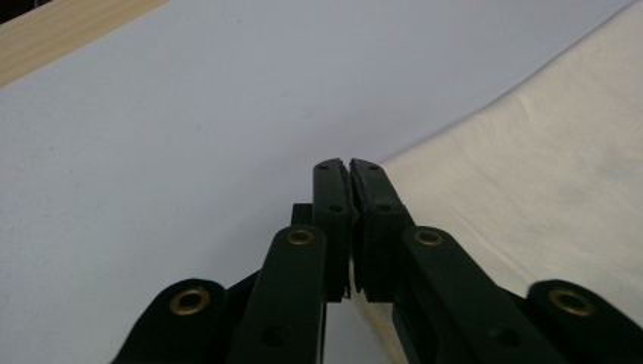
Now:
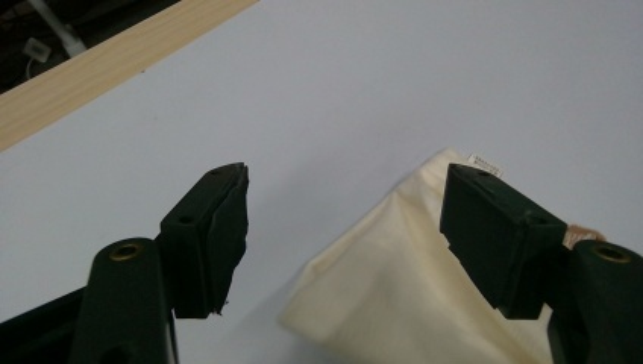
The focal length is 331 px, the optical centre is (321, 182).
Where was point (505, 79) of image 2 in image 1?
out of view
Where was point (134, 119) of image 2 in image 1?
[215, 19]
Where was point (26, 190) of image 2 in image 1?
[115, 82]
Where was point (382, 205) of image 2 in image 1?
[478, 109]
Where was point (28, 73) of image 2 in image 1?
[36, 7]
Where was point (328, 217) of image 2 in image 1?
[425, 117]
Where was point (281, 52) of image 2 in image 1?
out of view
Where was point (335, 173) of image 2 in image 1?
[429, 78]
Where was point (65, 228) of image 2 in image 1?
[161, 117]
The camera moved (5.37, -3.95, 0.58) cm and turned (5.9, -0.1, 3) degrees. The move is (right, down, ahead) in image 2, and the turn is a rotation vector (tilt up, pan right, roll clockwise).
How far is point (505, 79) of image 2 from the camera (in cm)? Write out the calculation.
In image 1: out of view, so can't triangulate
Depth ≈ 22.6 cm
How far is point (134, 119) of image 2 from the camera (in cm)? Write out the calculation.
In image 1: (215, 19)
Lens distortion: small
Corrected for the turn = (215, 19) rotated by (-5.9, 0.1, -3) degrees = (213, 65)
Parallax in x = 213 − 134 = 79 px
Pixels from centre = 213 − 321 = -108 px
Depth = (focal length × move right − pixels from centre × move ahead) ÷ parallax = (331 × 5.37 − (-108) × 0.58) ÷ 79 = (1777.47 − (-62.64)) ÷ 79 = 1840.11 ÷ 79 = 23.3 cm
